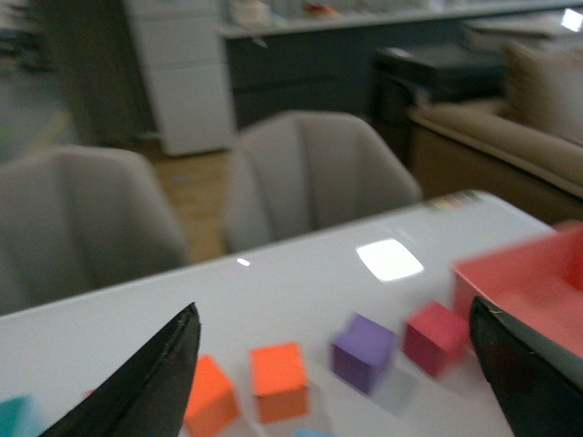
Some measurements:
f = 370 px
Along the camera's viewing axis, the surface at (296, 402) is 40.1 centimeters out.
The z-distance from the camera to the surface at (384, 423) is 40.7 centimeters.
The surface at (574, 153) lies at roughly 114.3 centimeters from the camera.
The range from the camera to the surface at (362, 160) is 86.7 centimeters.
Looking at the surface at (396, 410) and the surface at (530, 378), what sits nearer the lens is the surface at (530, 378).
